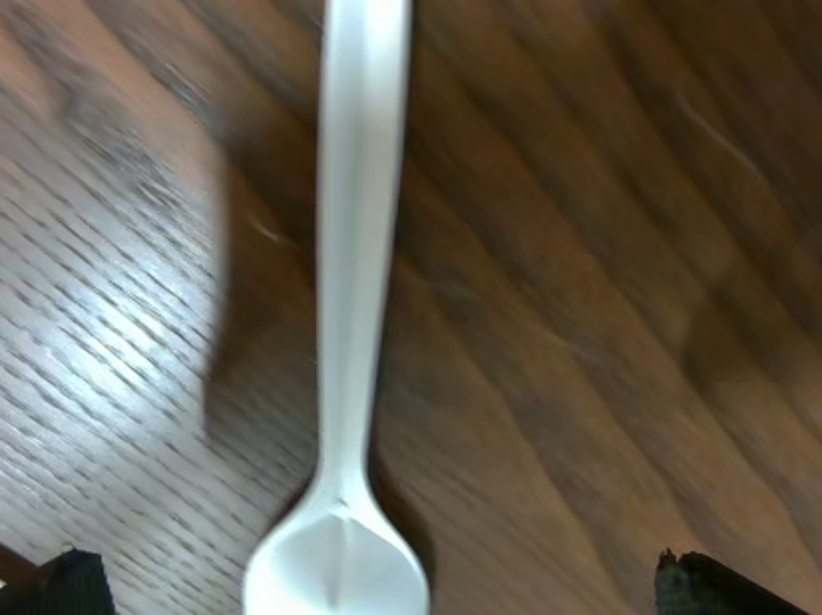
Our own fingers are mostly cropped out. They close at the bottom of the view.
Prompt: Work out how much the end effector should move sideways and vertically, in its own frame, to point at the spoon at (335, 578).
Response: You'd move 0.3 inches to the left and 1.0 inches down.

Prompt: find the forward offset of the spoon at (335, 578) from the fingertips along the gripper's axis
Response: 1.1 inches or so.

